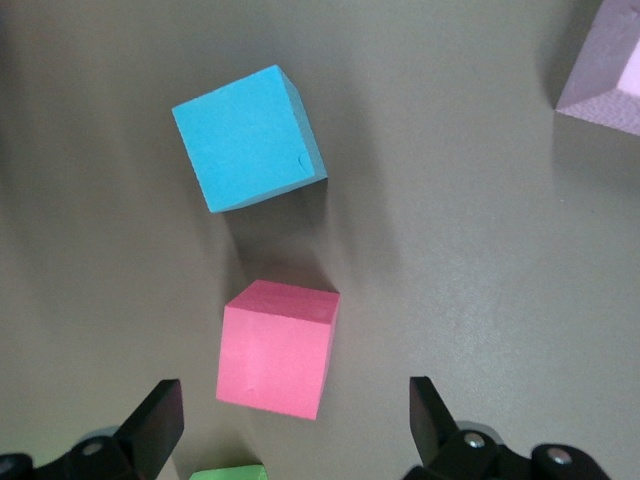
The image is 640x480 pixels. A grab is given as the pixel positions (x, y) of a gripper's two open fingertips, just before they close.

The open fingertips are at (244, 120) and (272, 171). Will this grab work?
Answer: No

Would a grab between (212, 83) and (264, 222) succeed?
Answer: Yes

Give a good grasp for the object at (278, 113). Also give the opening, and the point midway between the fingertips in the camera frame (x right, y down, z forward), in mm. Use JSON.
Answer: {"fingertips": [[226, 82], [290, 208]], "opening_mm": 82, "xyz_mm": [-37, -56, 227]}

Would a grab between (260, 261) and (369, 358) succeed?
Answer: No

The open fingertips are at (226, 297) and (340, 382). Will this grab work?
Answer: Yes

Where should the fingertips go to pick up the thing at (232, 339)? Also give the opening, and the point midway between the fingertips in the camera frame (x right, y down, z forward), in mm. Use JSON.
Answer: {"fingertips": [[221, 330], [347, 353]], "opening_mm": 82, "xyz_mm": [-25, 63, 244]}

